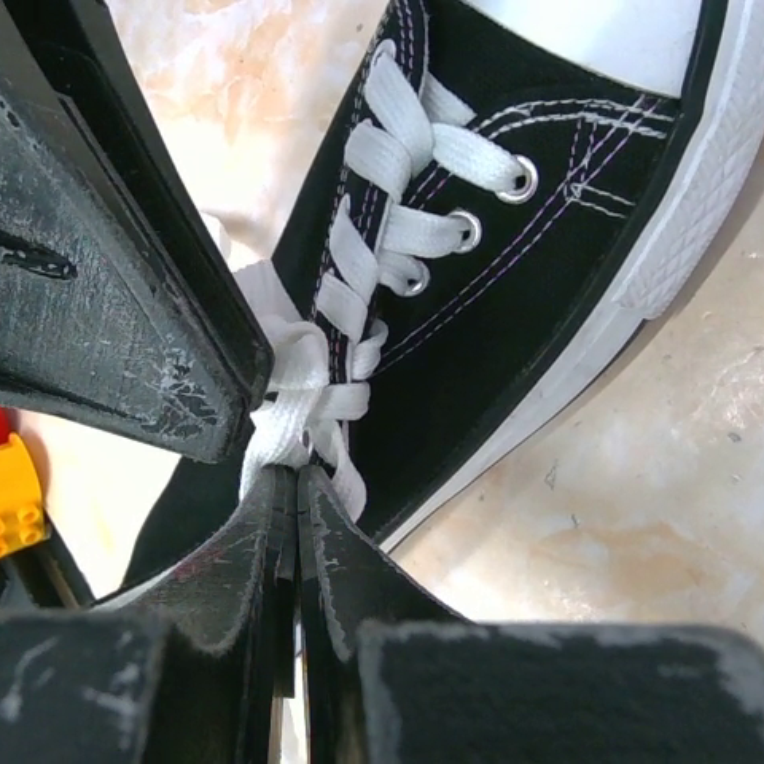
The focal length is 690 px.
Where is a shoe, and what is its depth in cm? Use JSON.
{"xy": [535, 155], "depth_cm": 13.4}
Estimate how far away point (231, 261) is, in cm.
24.1
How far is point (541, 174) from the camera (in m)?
0.134
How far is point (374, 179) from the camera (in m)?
0.142
